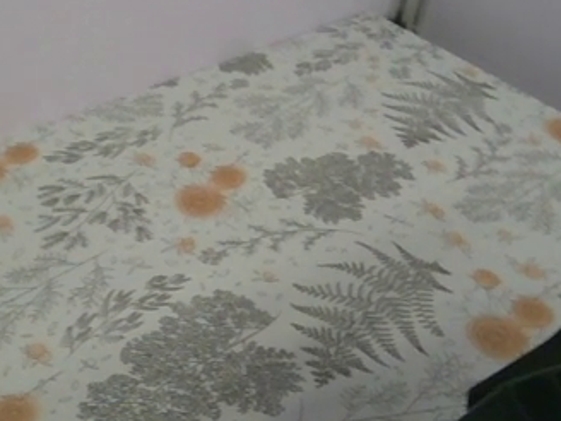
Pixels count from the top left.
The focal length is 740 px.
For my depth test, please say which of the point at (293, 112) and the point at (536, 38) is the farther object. The point at (536, 38)
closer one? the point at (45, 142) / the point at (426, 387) The point at (426, 387)
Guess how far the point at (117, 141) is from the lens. Around 63.8cm
